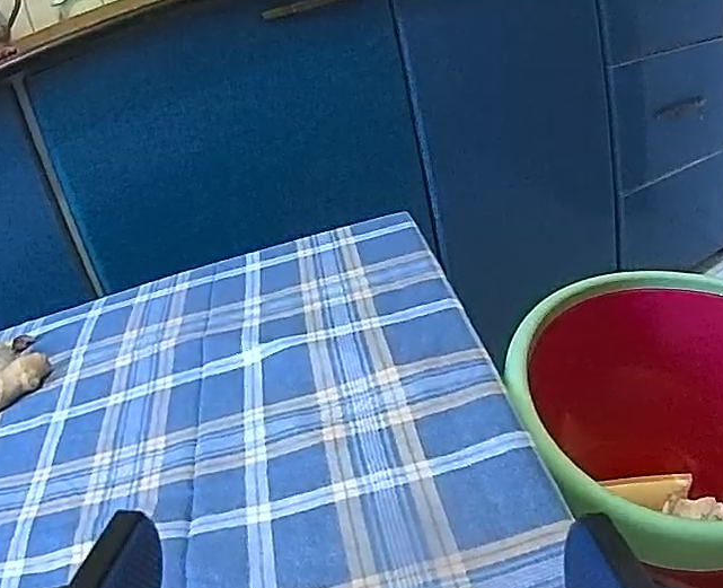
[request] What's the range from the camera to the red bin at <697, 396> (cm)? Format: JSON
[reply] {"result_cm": 51.8}
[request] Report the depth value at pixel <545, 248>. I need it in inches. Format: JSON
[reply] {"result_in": 44.3}
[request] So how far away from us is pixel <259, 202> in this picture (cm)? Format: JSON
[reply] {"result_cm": 86.0}
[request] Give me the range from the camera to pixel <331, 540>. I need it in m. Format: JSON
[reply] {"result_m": 0.324}
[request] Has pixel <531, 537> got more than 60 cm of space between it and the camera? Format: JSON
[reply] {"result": false}
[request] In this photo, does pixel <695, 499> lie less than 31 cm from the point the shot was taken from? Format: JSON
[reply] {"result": false}
